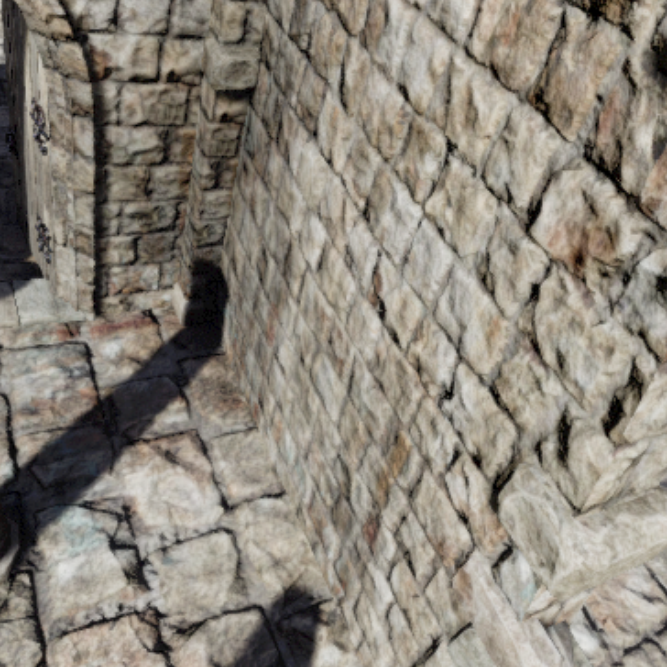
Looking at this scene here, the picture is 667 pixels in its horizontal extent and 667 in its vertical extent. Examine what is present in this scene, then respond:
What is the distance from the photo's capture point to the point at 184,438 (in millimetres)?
6261

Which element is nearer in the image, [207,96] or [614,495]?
[614,495]

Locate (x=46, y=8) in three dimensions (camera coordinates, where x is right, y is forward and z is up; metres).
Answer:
(-2.25, 5.00, 2.57)

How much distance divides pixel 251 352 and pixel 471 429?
139 inches

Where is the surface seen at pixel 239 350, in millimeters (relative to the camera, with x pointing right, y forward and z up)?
(-1037, 6721, -216)

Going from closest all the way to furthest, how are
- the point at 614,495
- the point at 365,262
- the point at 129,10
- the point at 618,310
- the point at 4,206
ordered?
the point at 618,310 < the point at 614,495 < the point at 365,262 < the point at 129,10 < the point at 4,206

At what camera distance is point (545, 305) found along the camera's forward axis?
2.66 m

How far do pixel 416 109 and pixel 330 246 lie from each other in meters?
1.34

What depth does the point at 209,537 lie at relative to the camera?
5.52 metres

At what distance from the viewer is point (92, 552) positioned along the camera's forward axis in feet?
17.0

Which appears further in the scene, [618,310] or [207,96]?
[207,96]

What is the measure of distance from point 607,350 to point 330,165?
268 cm

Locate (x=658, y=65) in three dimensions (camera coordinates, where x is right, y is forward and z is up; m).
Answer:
(1.15, 2.02, 0.94)

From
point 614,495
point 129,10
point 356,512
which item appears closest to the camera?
point 614,495

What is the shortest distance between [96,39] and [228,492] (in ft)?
13.9

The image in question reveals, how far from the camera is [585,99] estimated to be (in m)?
2.40

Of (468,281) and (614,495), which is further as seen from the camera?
(468,281)

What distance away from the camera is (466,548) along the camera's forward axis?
343 cm

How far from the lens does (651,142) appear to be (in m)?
2.14

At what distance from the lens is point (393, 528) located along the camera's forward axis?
4.18 m

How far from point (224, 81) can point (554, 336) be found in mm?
4124

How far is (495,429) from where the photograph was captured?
3068mm

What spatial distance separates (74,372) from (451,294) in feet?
15.8
